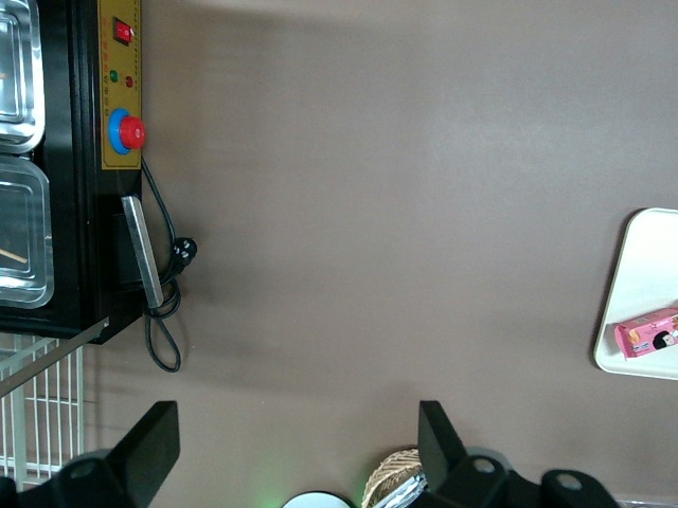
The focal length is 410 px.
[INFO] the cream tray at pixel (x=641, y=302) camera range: 60.2 cm
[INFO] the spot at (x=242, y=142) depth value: 57.8 cm
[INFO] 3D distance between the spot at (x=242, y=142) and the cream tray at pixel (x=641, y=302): 62.6 cm
